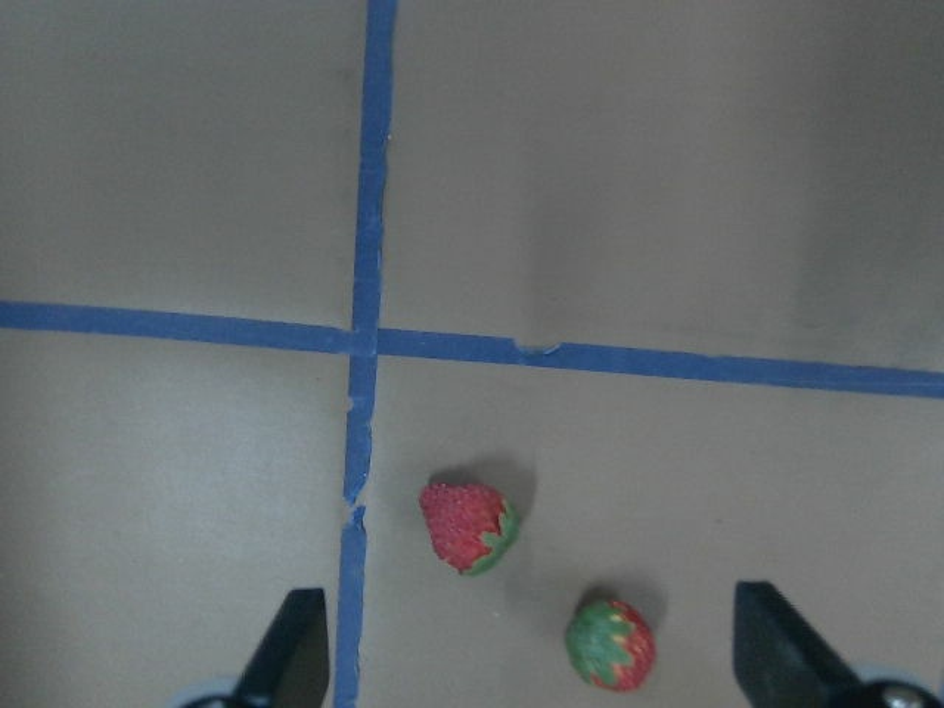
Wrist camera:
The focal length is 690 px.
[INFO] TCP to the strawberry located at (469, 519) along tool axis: 0.073 m
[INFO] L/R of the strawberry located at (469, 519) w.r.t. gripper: left
